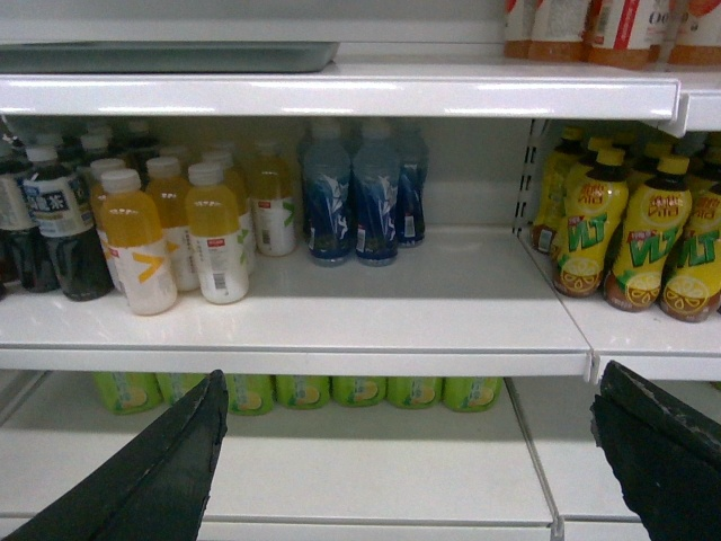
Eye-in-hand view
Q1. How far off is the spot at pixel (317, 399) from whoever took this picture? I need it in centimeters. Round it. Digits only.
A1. 79

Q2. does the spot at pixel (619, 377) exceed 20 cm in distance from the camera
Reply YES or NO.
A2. NO

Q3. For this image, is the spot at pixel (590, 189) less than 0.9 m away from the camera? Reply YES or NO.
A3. YES

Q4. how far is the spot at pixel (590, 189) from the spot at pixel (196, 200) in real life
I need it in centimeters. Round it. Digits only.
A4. 50

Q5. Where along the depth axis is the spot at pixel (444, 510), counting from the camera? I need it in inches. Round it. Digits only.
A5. 25

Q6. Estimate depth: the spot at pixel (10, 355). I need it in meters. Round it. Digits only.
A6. 0.55

